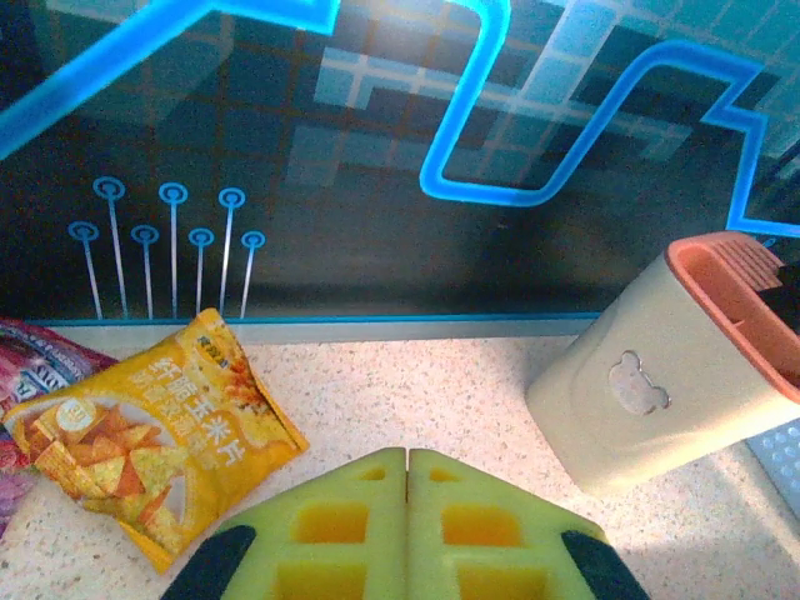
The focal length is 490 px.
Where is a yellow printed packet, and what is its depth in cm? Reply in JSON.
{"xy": [159, 440], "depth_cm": 30.5}
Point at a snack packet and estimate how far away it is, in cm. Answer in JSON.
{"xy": [40, 363], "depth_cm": 31.3}
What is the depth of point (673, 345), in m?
0.324
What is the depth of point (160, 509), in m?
0.290
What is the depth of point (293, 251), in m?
0.390
